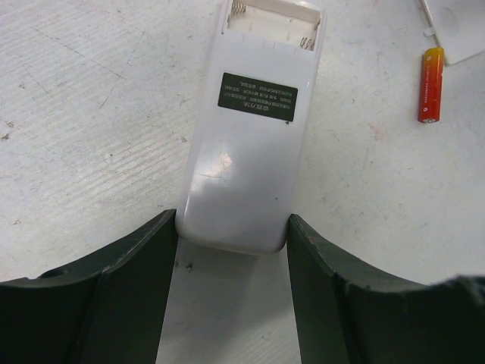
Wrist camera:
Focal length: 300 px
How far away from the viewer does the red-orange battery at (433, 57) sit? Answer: 0.175 m.
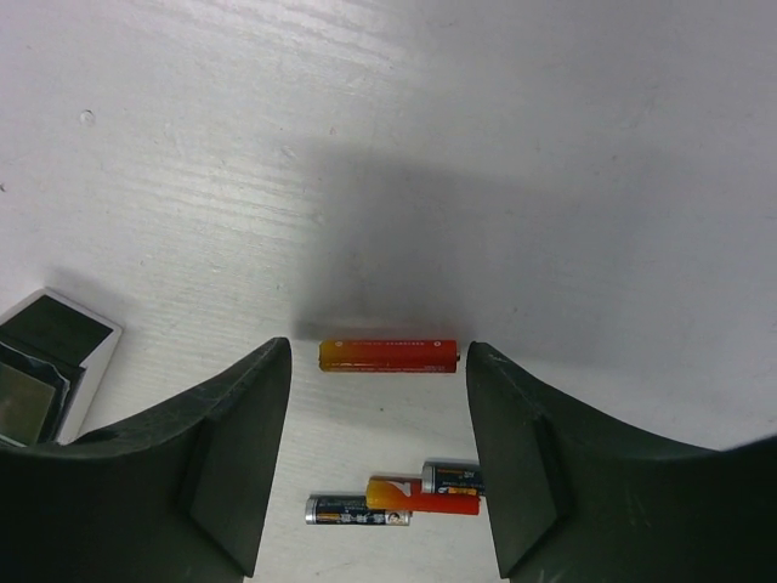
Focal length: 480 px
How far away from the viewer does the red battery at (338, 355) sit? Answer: 0.151 m.
